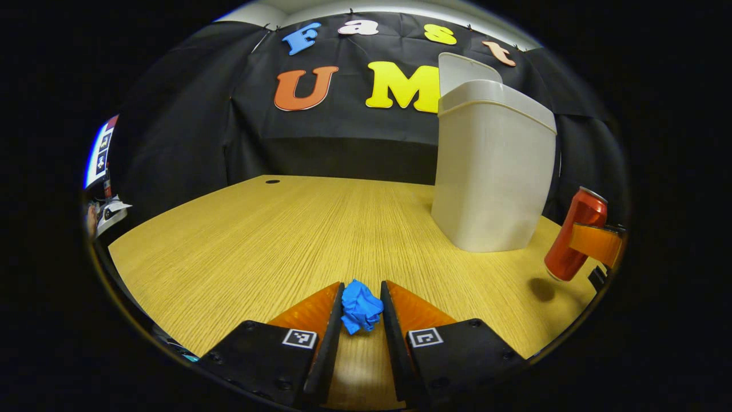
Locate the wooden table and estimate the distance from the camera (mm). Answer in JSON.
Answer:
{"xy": [275, 240], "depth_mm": 226}

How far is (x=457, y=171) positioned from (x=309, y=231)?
24.0cm

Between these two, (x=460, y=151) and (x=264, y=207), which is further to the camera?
(x=264, y=207)

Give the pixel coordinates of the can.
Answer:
[564,249]

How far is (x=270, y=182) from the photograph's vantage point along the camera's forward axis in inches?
21.71

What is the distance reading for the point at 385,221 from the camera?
0.313m

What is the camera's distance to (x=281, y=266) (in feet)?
0.581

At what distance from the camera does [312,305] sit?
4.11 inches

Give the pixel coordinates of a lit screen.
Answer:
[100, 158]

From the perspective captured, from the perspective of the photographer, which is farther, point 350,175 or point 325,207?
point 350,175

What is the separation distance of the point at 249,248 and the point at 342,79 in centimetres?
75.2

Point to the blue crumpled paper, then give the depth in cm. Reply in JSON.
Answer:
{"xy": [360, 309], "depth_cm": 10.8}

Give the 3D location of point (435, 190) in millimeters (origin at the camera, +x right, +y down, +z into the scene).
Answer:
(139, -47, 333)

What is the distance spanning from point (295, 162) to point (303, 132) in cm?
13.7

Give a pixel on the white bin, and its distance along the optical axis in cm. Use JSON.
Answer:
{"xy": [492, 171], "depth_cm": 18.2}

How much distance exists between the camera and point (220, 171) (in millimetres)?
638

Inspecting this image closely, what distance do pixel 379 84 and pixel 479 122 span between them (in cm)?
59.3

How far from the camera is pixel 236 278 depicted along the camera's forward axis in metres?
0.145

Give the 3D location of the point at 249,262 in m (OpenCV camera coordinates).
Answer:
(-0.131, 0.066, 0.173)

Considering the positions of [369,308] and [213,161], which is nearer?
[369,308]

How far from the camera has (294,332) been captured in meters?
0.063

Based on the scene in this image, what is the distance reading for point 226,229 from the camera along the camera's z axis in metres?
0.233
